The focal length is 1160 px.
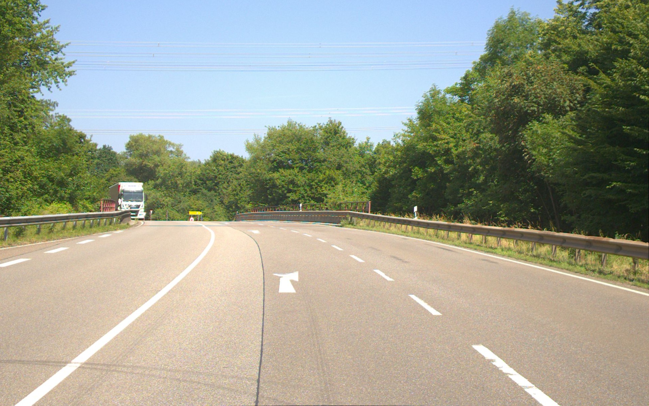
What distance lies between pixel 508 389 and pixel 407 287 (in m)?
9.73

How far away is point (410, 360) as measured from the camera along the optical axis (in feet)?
34.4

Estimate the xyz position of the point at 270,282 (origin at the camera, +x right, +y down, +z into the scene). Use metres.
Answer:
(-0.87, 1.40, 19.59)

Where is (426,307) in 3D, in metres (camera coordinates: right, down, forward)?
(1.40, 1.44, 15.53)

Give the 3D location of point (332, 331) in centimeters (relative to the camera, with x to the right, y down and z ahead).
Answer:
(12, 143, 1266)

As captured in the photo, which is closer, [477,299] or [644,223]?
[477,299]

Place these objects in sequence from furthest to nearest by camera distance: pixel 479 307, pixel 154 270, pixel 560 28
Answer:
1. pixel 560 28
2. pixel 154 270
3. pixel 479 307

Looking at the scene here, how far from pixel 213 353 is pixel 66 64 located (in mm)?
60746

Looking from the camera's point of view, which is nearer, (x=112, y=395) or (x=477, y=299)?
(x=112, y=395)

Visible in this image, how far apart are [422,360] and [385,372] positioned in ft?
2.38

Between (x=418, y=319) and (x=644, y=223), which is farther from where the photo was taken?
(x=644, y=223)

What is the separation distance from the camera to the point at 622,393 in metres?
8.93

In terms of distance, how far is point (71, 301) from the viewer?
15.9m

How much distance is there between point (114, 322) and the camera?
13333 millimetres

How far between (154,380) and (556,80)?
122 ft

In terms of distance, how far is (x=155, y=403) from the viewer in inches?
325

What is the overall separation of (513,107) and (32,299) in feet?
103

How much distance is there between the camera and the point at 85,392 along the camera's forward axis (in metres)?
8.72

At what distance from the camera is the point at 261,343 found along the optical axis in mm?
11629

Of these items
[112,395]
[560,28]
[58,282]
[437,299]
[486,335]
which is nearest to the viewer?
[112,395]

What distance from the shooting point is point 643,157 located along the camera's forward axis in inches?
1216

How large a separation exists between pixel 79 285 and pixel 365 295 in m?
4.66

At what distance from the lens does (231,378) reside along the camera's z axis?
31.0ft
